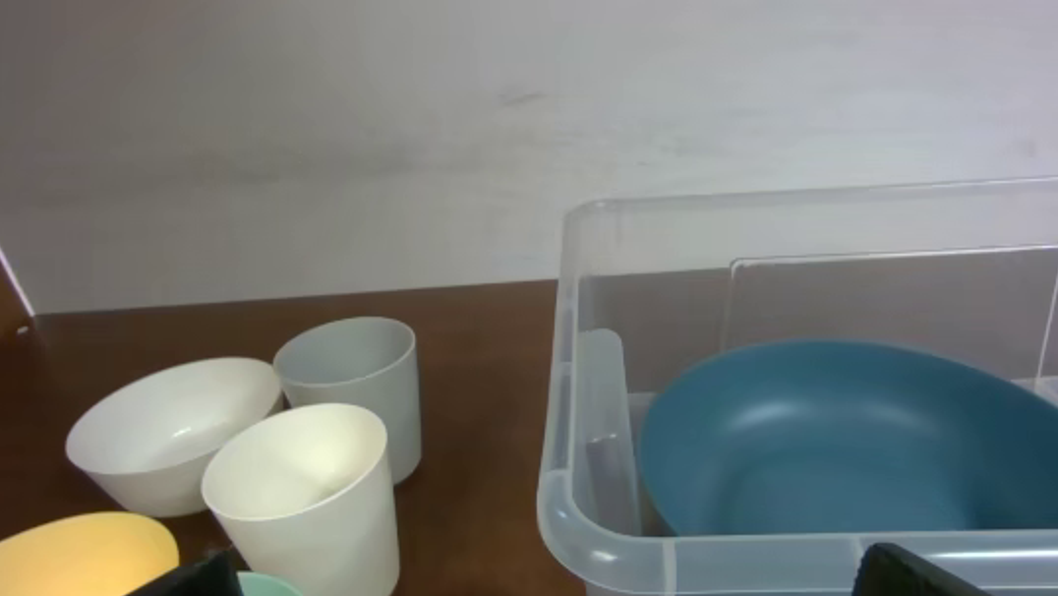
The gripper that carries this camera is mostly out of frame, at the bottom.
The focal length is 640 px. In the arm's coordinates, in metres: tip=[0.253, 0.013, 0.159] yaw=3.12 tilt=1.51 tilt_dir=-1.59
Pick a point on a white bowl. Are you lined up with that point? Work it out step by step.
White bowl: at (150, 433)
Spot straight below the gripper: below the picture
Offset right in the picture ≈ -0.272 m
Offset up in the picture ≈ 0.262 m
Picture right, in the arm's axes = (cos(yaw), sin(yaw)) = (cos(3.12), sin(3.12)) = (-1.000, 0.022)
Picture up, in the arm's axes = (-sin(yaw), cos(yaw)) = (-0.022, -1.000)
Move = offset right × picture right + offset up × picture up = -0.272 × (-1.000, 0.022) + 0.262 × (-0.022, -1.000) = (0.266, -0.268) m
Goal = tip + move = (0.253, 0.013) + (0.266, -0.268) = (0.519, -0.255) m
Length of the move = √(0.266² + (-0.268)²) = 0.378 m
Lined up (within 0.02 m)? 0.378 ≥ 0.02, so no
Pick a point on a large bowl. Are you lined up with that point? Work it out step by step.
Large bowl: at (815, 435)
Spot straight below the gripper: below the picture
Offset right in the picture ≈ 0.131 m
Offset up in the picture ≈ 0.216 m
Picture right, in the arm's axes = (cos(yaw), sin(yaw)) = (cos(3.12), sin(3.12)) = (-1.000, 0.022)
Picture up, in the arm's axes = (-sin(yaw), cos(yaw)) = (-0.022, -1.000)
Move = offset right × picture right + offset up × picture up = 0.131 × (-1.000, 0.022) + 0.216 × (-0.022, -1.000) = (-0.136, -0.213) m
Goal = tip + move = (0.253, 0.013) + (-0.136, -0.213) = (0.117, -0.200) m
Length of the move = √((-0.136)² + (-0.213)²) = 0.253 m
Lined up (within 0.02 m)? 0.253 ≥ 0.02, so no
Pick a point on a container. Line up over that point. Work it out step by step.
Container: at (1011, 276)
Spot straight below the gripper: below the picture
Offset right in the picture ≈ 0.260 m
Offset up in the picture ≈ 0.279 m
Picture right, in the arm's axes = (cos(yaw), sin(yaw)) = (cos(3.12), sin(3.12)) = (-1.000, 0.022)
Picture up, in the arm's axes = (-sin(yaw), cos(yaw)) = (-0.022, -1.000)
Move = offset right × picture right + offset up × picture up = 0.260 × (-1.000, 0.022) + 0.279 × (-0.022, -1.000) = (-0.266, -0.273) m
Goal = tip + move = (0.253, 0.013) + (-0.266, -0.273) = (-0.013, -0.260) m
Length of the move = √((-0.266)² + (-0.273)²) = 0.381 m
Lined up before the move (within 0.02 m)? 0.381 ≥ 0.02, so no
